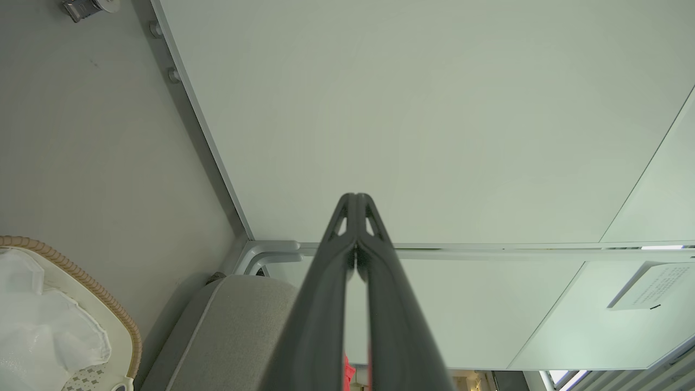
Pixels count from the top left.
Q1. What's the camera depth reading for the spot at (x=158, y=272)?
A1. 55.3 centimeters

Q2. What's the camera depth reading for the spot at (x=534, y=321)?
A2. 100.1 centimeters

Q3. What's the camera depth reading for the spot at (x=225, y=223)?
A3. 82.0 centimeters

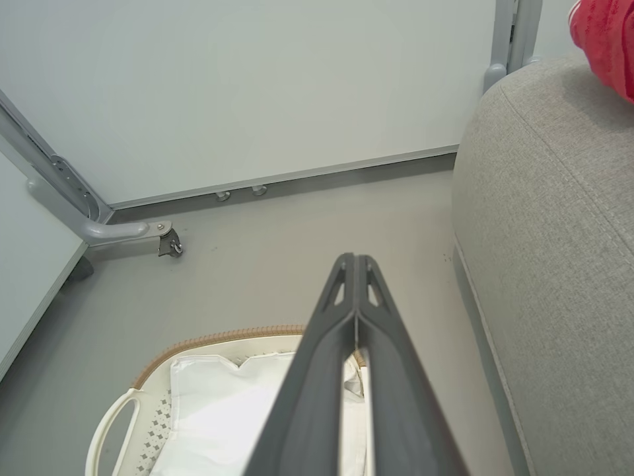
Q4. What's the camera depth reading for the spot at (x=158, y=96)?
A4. 63.3 centimeters

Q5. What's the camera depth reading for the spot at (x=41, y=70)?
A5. 60.1 centimeters

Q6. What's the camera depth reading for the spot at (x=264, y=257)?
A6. 67.2 centimeters

